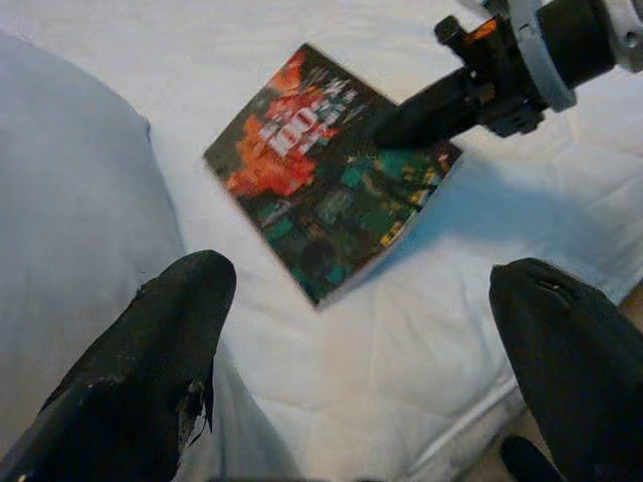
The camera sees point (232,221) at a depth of 35.2 centimeters.
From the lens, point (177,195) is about 37.9 centimeters away.
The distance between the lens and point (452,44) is 22.3 centimeters.
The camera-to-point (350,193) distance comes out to 30.7 centimeters.
